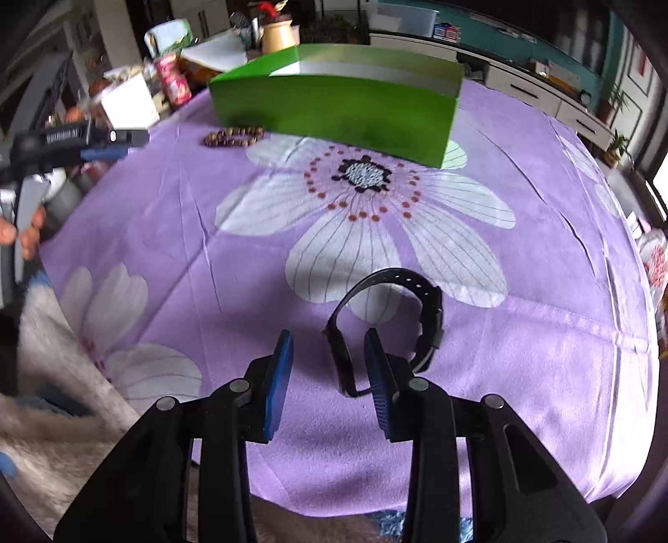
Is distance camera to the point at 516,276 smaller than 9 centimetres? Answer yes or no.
no
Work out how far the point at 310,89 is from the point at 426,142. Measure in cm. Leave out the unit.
11.5
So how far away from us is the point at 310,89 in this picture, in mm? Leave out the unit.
191
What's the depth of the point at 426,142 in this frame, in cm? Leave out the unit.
19.0
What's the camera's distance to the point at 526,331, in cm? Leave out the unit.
12.8
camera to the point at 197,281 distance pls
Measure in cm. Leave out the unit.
16.2
